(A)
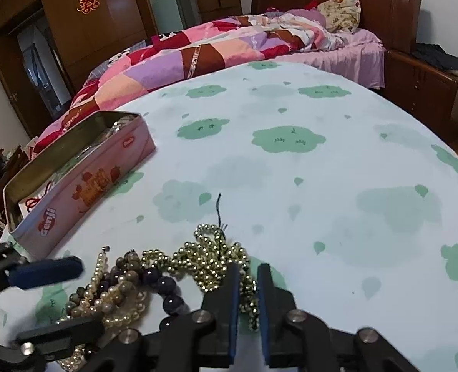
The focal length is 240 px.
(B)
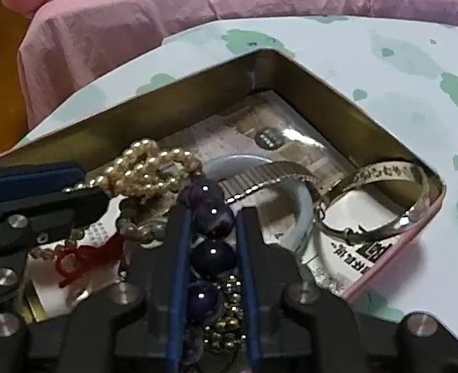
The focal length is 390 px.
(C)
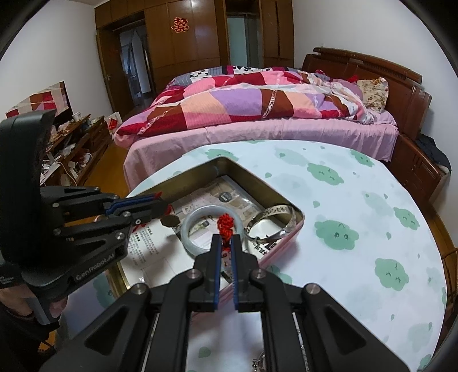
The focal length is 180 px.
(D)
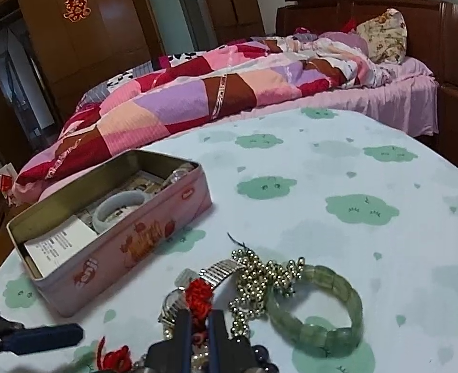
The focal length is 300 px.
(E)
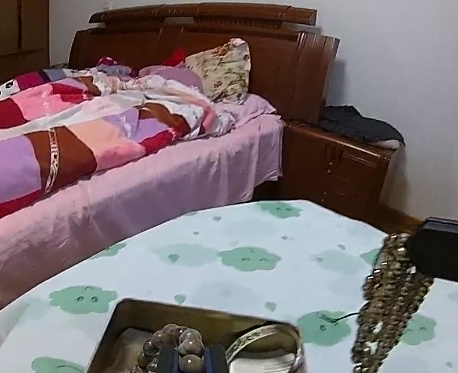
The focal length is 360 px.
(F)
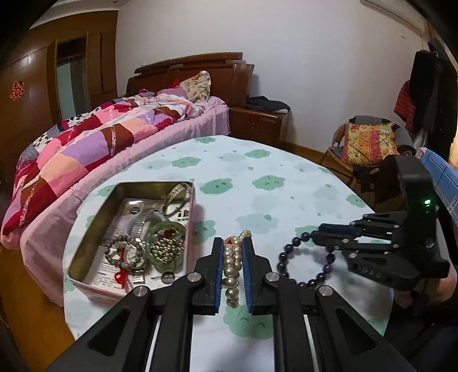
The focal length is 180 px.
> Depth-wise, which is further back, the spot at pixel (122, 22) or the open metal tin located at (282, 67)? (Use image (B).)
the spot at pixel (122, 22)
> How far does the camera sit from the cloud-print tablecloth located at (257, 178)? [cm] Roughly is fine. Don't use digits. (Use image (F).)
thirty-seven centimetres
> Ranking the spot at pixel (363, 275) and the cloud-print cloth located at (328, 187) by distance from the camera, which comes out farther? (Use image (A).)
the cloud-print cloth located at (328, 187)
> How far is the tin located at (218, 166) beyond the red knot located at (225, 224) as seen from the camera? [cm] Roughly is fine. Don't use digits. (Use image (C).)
thirteen centimetres
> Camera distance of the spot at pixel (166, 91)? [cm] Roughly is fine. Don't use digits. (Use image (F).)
one hundred forty-two centimetres
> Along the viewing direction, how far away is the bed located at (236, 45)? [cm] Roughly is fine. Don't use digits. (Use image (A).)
ninety-nine centimetres
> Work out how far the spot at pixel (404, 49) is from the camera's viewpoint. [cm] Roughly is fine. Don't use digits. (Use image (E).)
one hundred sixty-five centimetres
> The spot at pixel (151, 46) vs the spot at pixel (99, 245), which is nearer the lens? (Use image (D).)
the spot at pixel (99, 245)
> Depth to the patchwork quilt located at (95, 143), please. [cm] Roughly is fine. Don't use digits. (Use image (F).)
sixty-seven centimetres
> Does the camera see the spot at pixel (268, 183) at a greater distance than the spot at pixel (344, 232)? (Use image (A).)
yes
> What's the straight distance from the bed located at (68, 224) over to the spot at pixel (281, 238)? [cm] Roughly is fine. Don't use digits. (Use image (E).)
fifty-eight centimetres
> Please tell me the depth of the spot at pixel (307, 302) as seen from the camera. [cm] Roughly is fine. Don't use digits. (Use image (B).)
eight centimetres
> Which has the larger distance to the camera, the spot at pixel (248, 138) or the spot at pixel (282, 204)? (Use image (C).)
the spot at pixel (248, 138)
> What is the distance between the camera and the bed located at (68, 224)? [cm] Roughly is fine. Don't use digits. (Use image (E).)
eighty-one centimetres
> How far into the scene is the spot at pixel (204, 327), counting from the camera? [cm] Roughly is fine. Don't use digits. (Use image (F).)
fifteen centimetres
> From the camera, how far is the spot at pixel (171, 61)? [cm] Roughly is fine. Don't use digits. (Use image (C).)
two hundred thirty centimetres
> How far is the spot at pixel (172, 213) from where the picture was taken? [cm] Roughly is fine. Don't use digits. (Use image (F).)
twenty-eight centimetres
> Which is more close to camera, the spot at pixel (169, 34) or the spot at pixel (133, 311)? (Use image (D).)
the spot at pixel (133, 311)
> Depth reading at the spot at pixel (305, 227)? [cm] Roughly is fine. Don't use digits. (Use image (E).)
forty-eight centimetres
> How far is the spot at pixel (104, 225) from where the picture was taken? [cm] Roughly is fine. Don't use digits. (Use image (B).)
twenty-one centimetres
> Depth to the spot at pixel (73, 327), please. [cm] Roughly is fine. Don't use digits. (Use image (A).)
nine centimetres
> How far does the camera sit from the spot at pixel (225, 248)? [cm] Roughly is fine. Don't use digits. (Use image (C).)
twelve centimetres
